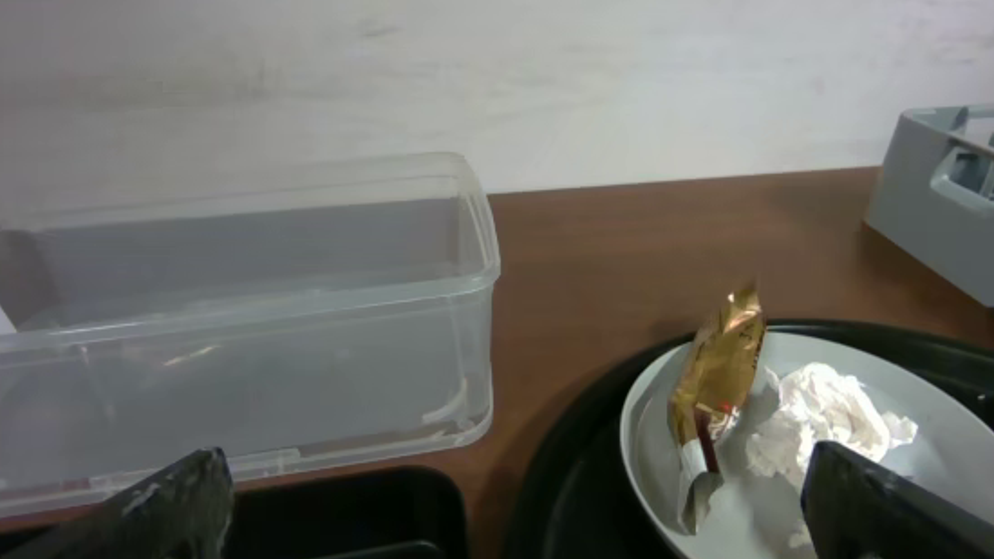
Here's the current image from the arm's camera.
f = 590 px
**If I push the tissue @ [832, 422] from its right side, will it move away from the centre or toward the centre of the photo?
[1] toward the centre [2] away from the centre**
1

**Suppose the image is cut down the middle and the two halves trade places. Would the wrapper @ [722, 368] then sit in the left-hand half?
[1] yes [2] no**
1

